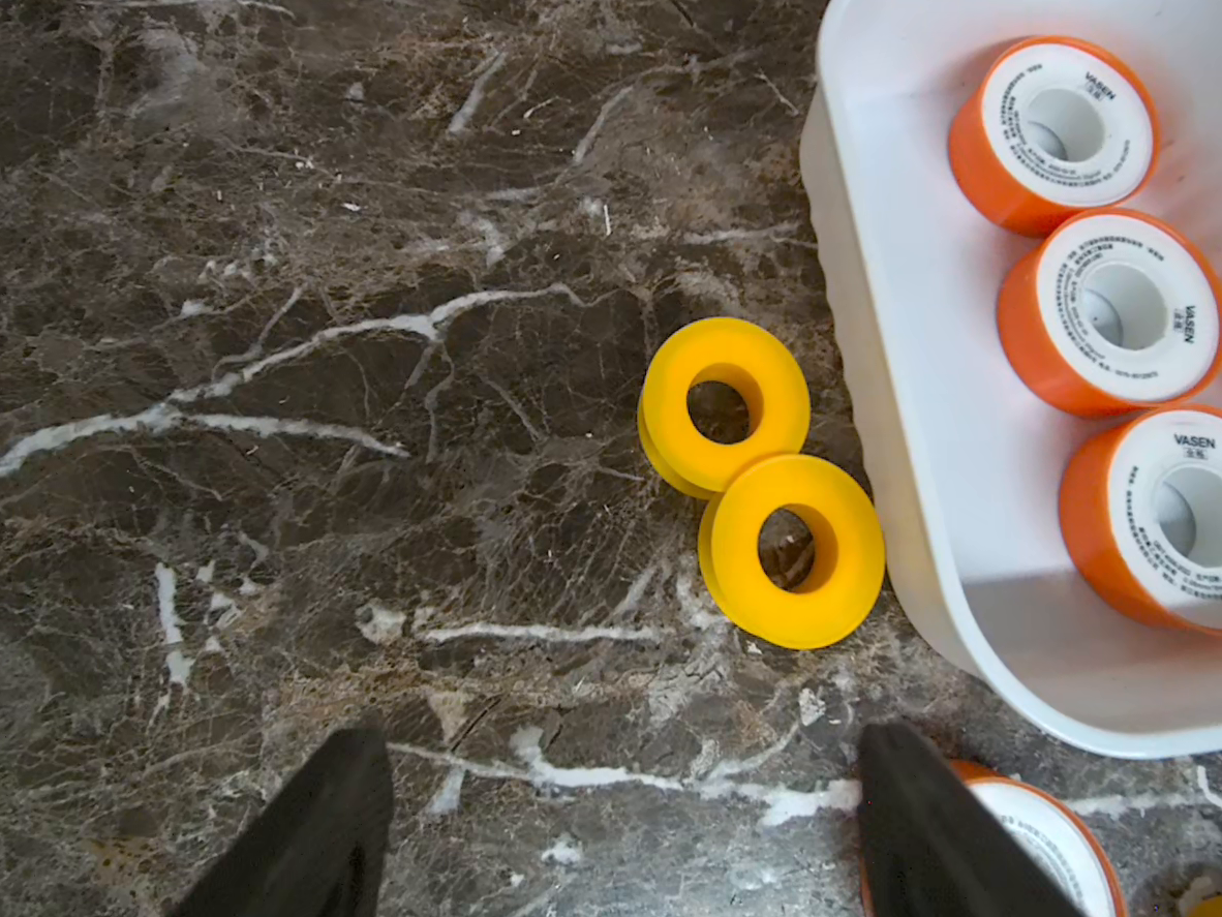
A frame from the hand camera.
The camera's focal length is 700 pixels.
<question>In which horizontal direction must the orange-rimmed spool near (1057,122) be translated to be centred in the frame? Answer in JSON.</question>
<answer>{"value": "left"}</answer>
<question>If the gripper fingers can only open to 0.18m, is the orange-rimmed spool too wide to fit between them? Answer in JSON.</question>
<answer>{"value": false}</answer>
